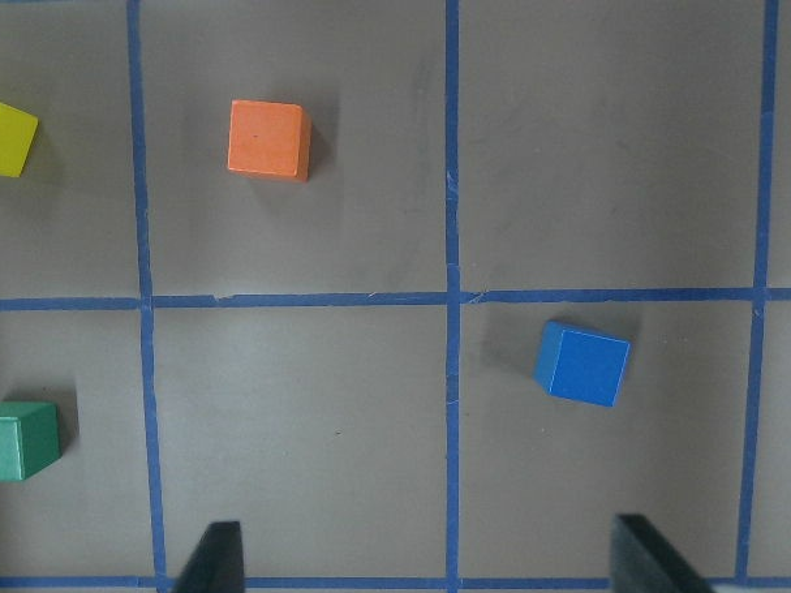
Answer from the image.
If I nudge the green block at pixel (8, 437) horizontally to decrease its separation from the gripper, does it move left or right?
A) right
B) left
A
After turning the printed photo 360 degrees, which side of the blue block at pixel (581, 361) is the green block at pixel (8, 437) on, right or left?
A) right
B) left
B
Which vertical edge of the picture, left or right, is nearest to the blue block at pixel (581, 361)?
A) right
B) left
A
